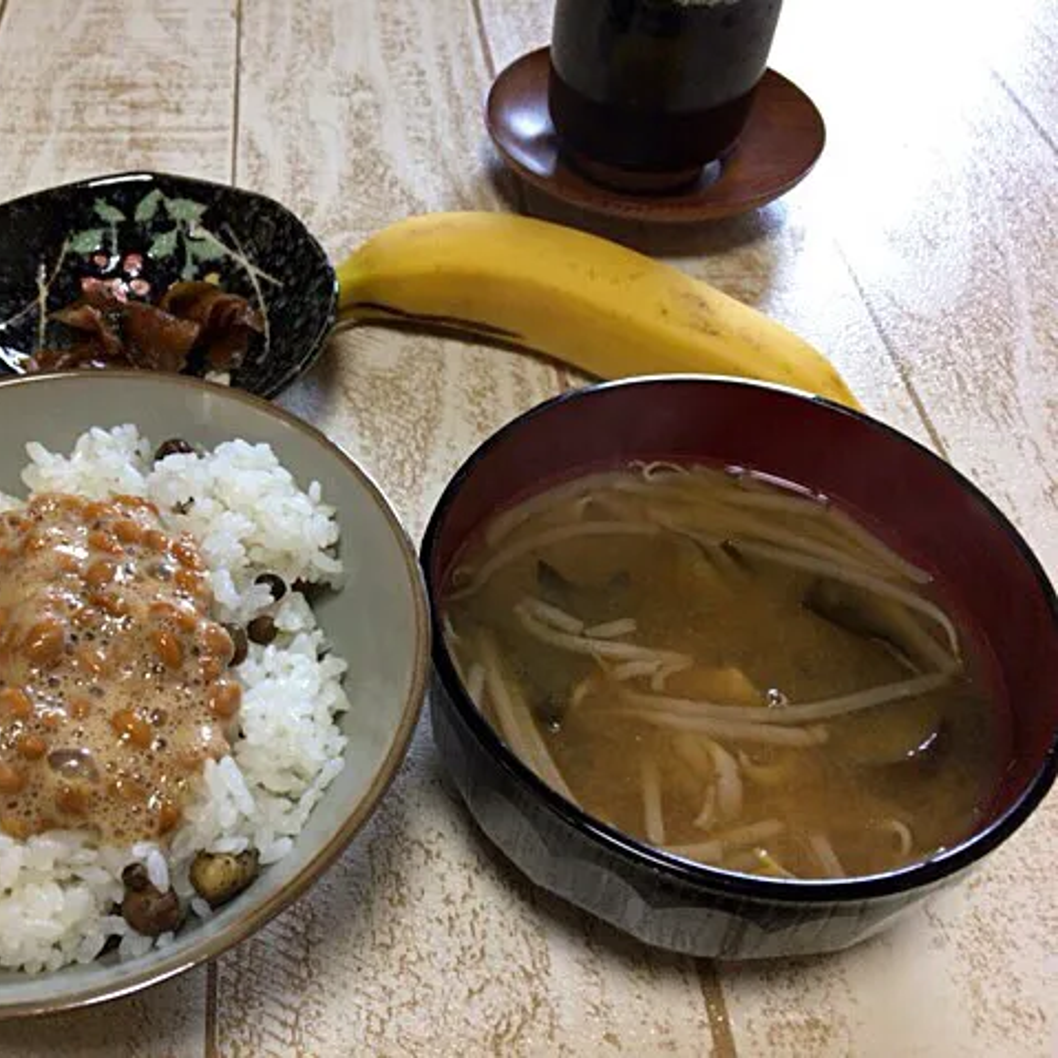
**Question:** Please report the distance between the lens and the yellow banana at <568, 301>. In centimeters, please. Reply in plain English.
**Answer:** Seen from the camera, the yellow banana at <568, 301> lies at a depth of 49cm.

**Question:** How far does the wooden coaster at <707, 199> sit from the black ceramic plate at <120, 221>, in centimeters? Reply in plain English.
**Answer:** The distance from the black ceramic plate at <120, 221> to the wooden coaster at <707, 199> is 16cm.

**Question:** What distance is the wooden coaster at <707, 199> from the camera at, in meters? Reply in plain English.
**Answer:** The wooden coaster at <707, 199> is at a depth of 0.52m.

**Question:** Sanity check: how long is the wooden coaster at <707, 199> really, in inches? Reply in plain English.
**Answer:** Measured along its longest side, the wooden coaster at <707, 199> is about 4in.

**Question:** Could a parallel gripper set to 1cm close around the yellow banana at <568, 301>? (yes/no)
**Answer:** No

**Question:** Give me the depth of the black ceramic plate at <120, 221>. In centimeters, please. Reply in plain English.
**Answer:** Measured from the camera, the black ceramic plate at <120, 221> is 51cm away.

